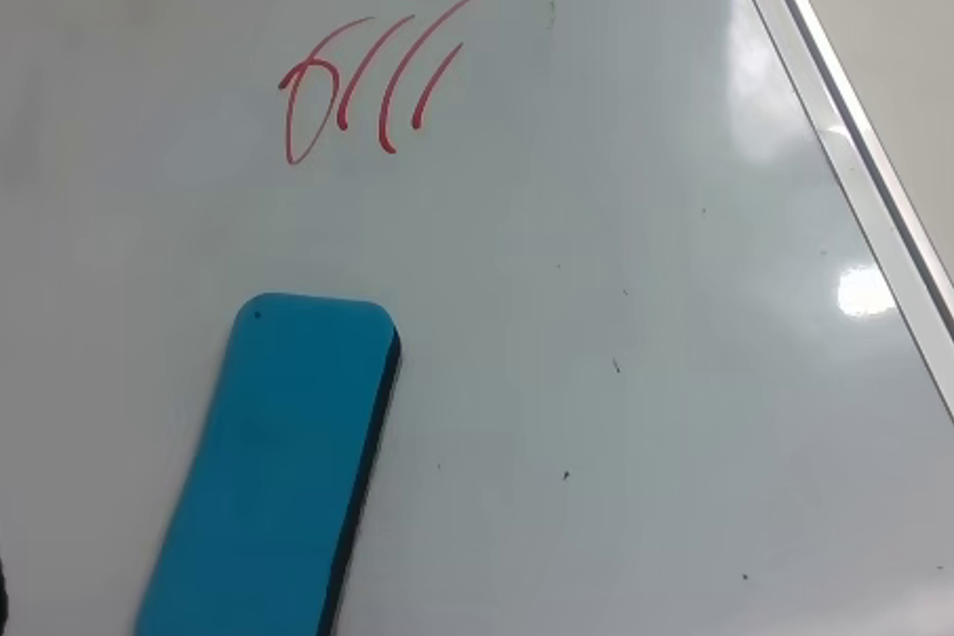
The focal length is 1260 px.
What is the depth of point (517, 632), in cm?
34.7
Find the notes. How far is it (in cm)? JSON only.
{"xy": [375, 85], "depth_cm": 48.0}
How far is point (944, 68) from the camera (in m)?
0.447
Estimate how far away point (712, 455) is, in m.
0.370
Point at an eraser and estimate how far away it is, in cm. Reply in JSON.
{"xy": [272, 485], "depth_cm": 37.5}
